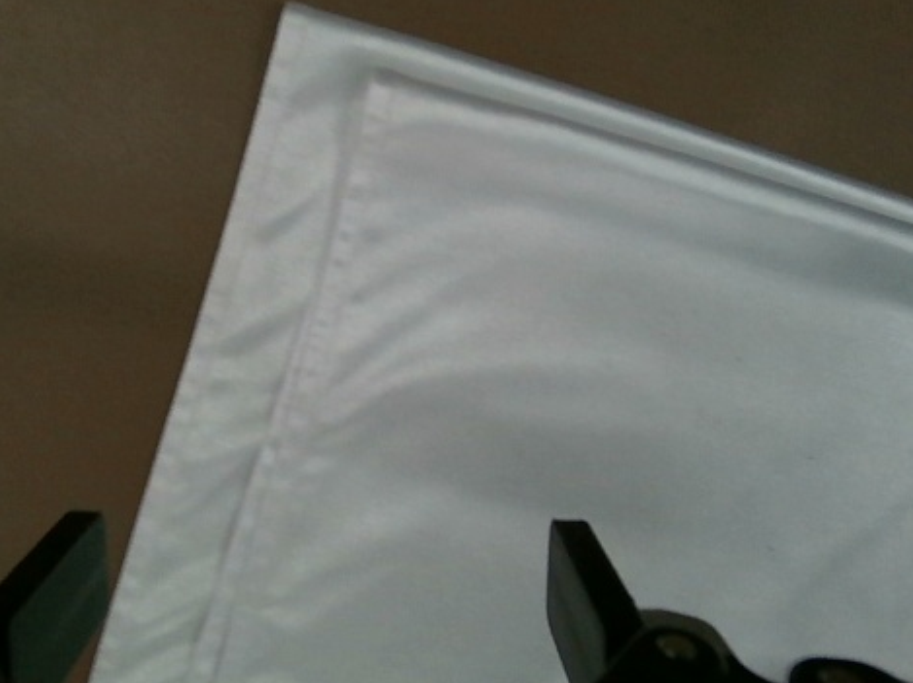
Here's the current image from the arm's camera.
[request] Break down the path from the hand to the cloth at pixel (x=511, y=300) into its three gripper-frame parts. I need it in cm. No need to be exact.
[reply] right by 7, up by 3 and forward by 17
